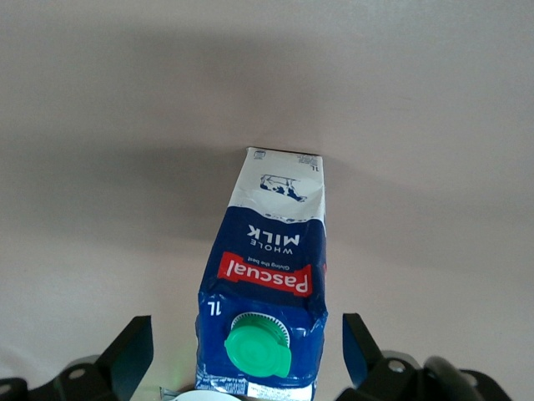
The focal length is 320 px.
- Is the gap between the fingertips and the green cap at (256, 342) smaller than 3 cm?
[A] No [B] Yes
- [B] Yes
